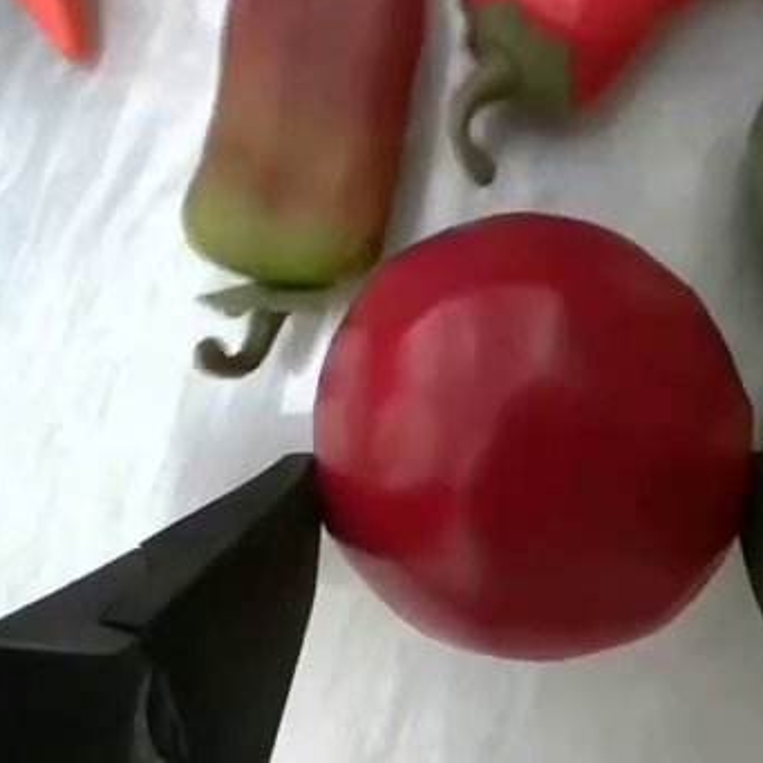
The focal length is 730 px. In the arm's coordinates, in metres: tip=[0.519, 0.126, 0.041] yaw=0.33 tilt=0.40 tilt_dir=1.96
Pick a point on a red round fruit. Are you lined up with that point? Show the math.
Red round fruit: pixel (524, 428)
Going straight down, the gripper lands at: (530, 494)
Error right in the image ≈ -0.002 m
Error up in the image ≈ 0.010 m
Image right, in the arm's axes = (cos(yaw), sin(yaw)) = (cos(0.33), sin(0.33)) = (0.946, 0.324)
Image up, in the arm's axes = (-sin(yaw), cos(yaw)) = (-0.324, 0.946)
Move = error right × image right + error up × image up = -0.002 × (0.946, 0.324) + 0.010 × (-0.324, 0.946) = (-0.005, 0.009) m
Target = tip + move = (0.519, 0.126) + (-0.005, 0.009) = (0.514, 0.135) m
Length of the move = √((-0.005)² + 0.009²) = 0.010 m
Lined up (within 0.02 m)? 0.010 < 0.02, so yes
